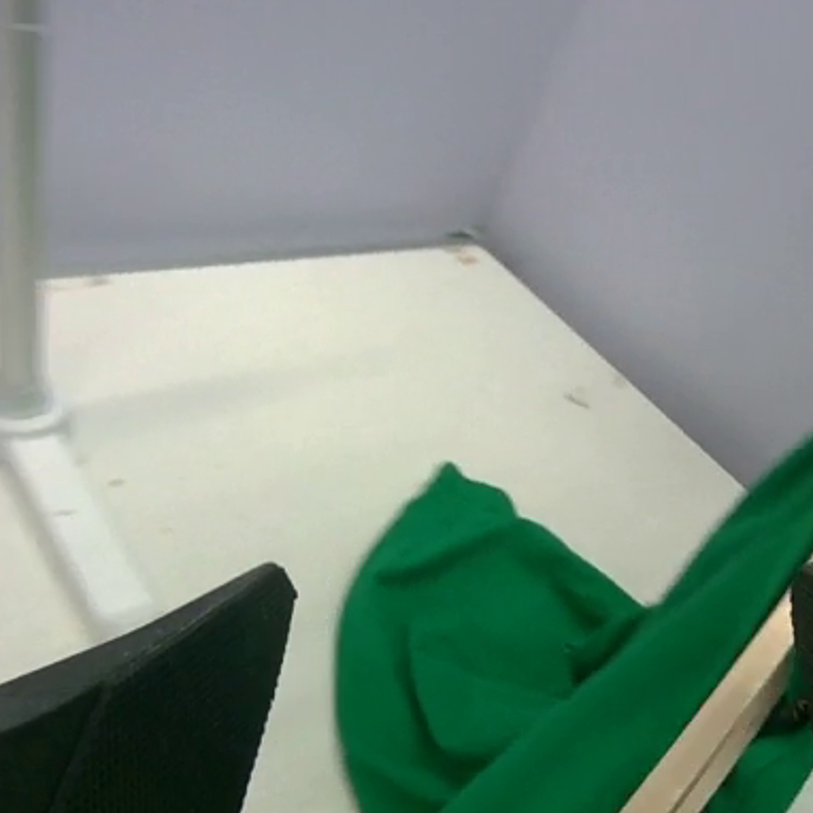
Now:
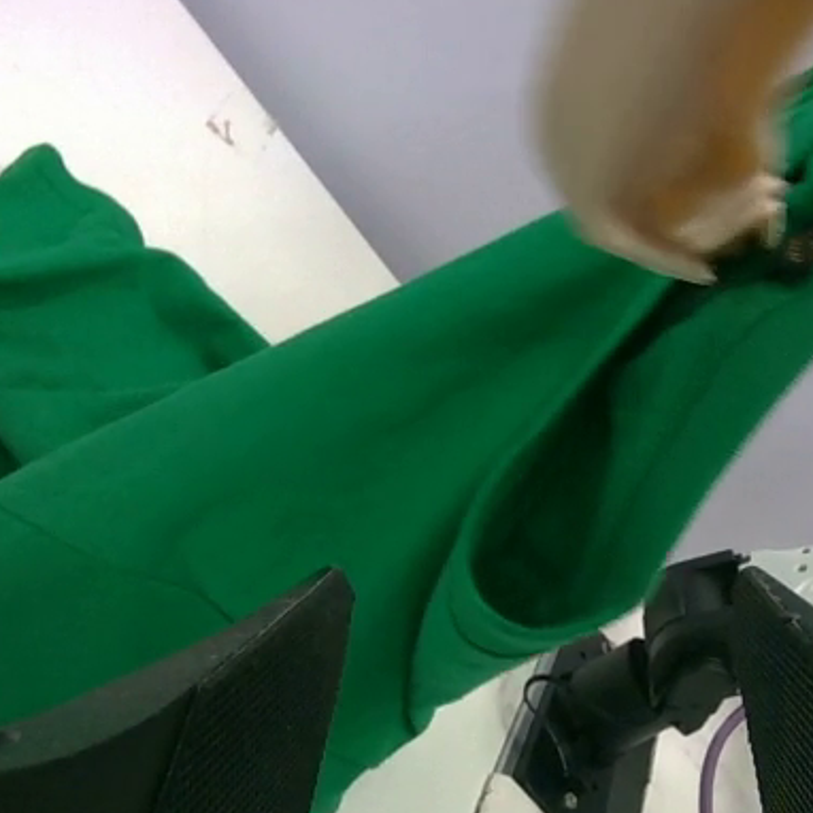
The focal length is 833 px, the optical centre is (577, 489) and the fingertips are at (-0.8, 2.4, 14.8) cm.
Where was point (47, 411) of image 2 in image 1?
[444, 654]
